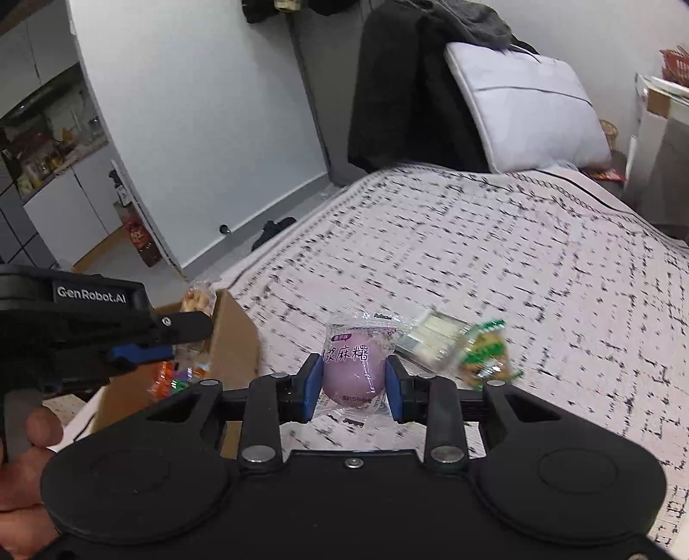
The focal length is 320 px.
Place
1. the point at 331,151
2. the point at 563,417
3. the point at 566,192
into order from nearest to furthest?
the point at 563,417 → the point at 566,192 → the point at 331,151

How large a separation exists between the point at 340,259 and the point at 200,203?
1.078 m

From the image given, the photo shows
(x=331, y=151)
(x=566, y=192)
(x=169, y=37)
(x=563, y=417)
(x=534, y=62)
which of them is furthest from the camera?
(x=331, y=151)

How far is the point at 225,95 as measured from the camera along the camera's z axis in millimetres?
1127

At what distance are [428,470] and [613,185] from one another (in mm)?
766

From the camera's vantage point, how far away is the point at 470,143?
510 millimetres

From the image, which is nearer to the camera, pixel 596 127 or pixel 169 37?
pixel 596 127

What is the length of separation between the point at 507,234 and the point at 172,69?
1.312 metres

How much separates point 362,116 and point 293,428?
0.560 m

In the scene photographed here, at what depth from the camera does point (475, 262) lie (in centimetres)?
38.9

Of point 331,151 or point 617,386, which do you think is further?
point 331,151

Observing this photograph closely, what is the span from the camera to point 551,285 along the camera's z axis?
33.6cm

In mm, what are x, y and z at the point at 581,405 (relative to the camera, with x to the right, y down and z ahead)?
(207, 111, 222)

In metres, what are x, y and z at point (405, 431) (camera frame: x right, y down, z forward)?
(0.047, 0.133, 0.266)

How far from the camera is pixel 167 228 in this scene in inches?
47.04

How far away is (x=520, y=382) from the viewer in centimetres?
26.4

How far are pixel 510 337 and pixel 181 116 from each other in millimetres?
1345

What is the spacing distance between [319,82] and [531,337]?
4.803ft

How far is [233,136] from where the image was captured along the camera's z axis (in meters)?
1.238

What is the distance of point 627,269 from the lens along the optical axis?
0.306 metres

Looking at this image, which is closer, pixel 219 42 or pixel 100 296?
pixel 100 296

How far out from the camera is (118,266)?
64.91 inches

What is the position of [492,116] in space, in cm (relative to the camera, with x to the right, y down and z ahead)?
(24.4, -29.3, 47.0)
